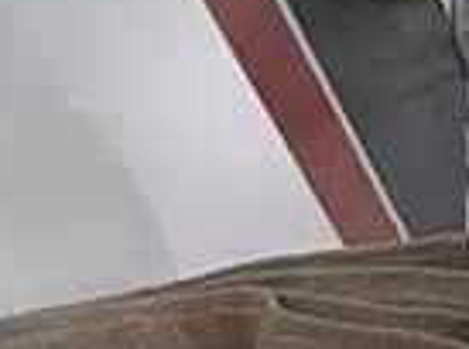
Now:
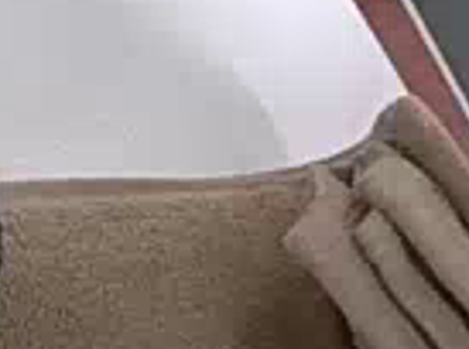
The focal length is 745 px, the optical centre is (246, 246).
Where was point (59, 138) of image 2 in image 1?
out of view
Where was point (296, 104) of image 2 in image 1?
[187, 211]
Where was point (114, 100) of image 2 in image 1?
out of view
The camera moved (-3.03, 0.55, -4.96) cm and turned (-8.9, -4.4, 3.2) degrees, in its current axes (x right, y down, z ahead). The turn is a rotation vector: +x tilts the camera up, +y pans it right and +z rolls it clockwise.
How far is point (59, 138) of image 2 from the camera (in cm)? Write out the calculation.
Same point in image 1: out of view, so can't triangulate
Depth: about 26.5 cm
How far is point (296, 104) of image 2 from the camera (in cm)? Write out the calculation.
Same point in image 1: (187, 211)
Lens distortion: small
With the camera's turn undone = (187, 211) rotated by (8.9, 4.4, -3.2) degrees = (239, 95)
Disparity in x = 239 - 296 = -57 px
Pixels from centre = 239 - 246 = -7 px
Depth = (focal length * move right - pixels from centre * move ahead) / disparity = (745 * (-3.03) - (-7) * (-4.96)) / (-57) = (-2257.35 - 34.72) / (-57) = -2292.07 / (-57) = 40.2 cm
